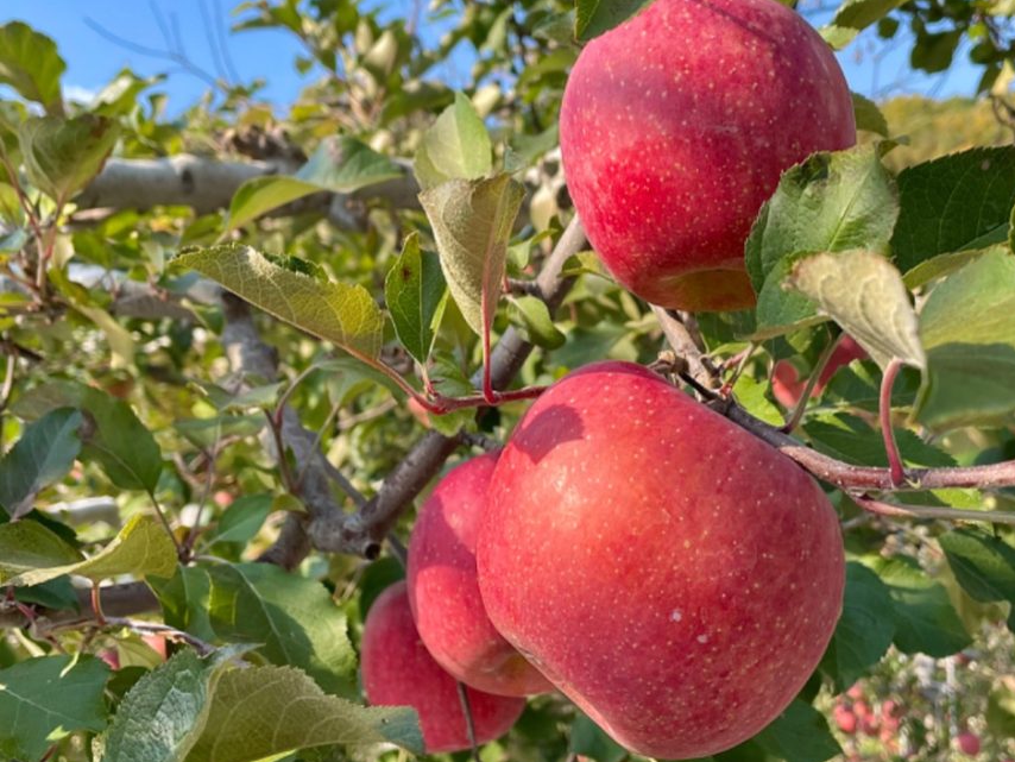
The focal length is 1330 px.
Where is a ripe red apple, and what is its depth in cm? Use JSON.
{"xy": [659, 562], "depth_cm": 30.5}
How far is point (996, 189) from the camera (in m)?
0.321
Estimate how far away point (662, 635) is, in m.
0.305
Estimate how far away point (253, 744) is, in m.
0.306
